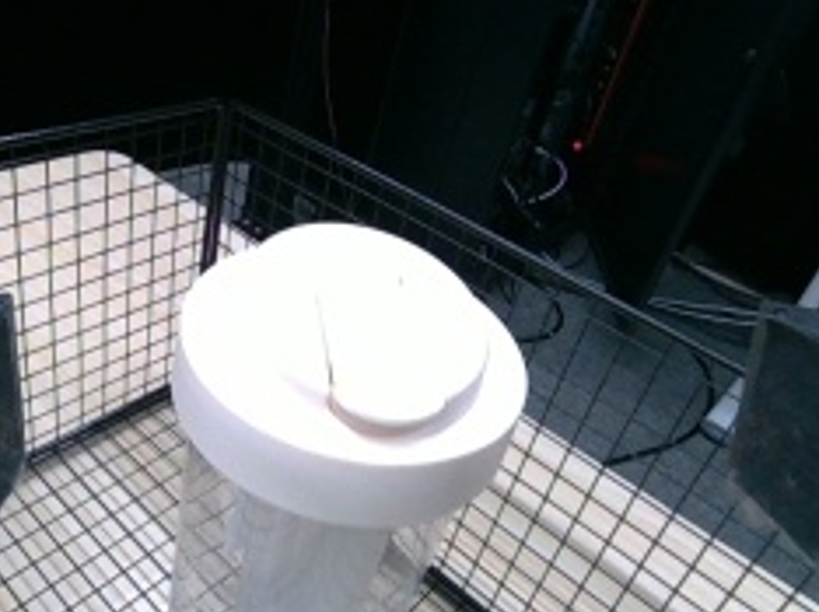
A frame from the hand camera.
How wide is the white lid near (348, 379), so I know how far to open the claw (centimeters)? 7.9
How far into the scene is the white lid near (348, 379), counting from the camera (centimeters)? 15.3
